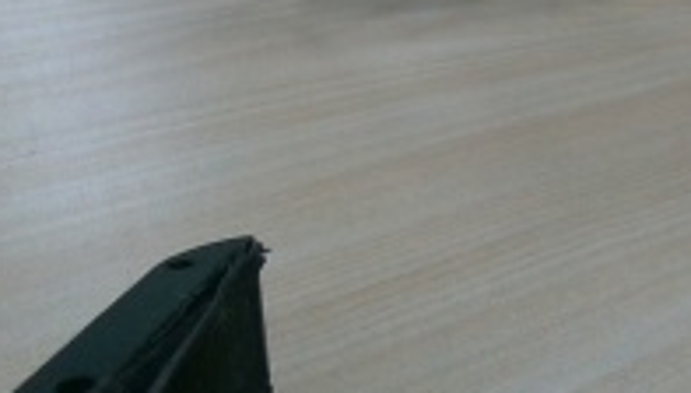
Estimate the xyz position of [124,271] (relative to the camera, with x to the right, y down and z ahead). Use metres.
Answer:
(-0.044, 0.016, 0.167)

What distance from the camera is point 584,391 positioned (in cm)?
13.9

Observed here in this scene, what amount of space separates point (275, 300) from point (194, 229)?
0.095ft

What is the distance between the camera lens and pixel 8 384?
144mm

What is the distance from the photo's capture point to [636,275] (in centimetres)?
16.3

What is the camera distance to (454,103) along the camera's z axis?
219 mm

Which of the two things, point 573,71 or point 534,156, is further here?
point 573,71

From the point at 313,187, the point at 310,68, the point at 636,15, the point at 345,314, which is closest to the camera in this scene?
the point at 345,314

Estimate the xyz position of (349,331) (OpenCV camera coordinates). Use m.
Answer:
(0.001, 0.027, 0.152)

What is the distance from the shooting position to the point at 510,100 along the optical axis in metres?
0.221

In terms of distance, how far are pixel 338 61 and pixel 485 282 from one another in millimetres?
99

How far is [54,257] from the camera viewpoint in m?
0.170

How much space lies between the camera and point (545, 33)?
25.4cm

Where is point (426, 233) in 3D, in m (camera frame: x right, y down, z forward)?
(0.019, 0.008, 0.175)

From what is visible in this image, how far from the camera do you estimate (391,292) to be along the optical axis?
160 millimetres

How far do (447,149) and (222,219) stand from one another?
0.061 meters

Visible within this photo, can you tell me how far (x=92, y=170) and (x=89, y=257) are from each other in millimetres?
30

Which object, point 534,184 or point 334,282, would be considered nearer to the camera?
point 334,282

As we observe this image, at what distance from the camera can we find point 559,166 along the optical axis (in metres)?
0.195

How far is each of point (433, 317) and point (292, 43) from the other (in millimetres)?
118

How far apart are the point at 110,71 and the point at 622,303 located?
153mm

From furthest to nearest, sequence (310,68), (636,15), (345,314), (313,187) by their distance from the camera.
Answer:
(636,15)
(310,68)
(313,187)
(345,314)

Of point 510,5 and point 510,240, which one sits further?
point 510,5
